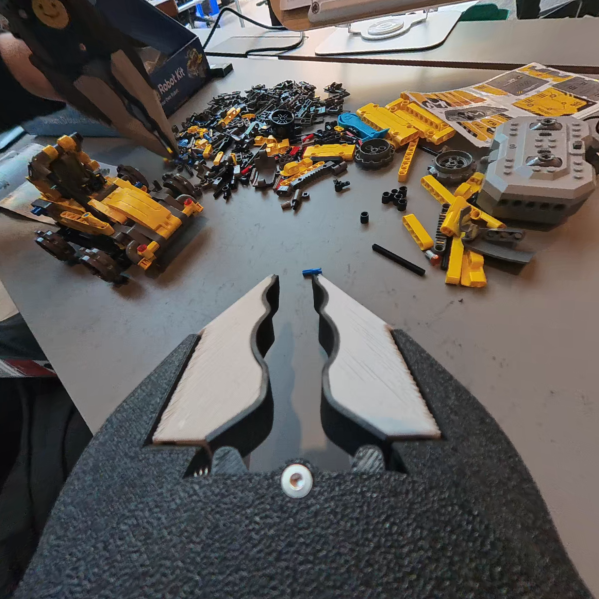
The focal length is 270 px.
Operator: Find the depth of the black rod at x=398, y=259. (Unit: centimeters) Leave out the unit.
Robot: 21.4
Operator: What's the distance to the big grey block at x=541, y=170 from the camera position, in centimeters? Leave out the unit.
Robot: 19.3
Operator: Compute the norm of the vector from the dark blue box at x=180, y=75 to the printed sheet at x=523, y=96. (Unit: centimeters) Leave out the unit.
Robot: 51.7
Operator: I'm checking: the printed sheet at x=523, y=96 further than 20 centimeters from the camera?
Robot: yes
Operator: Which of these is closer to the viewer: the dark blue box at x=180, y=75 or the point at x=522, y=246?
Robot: point at x=522, y=246
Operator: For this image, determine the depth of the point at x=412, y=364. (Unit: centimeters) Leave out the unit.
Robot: 8.2
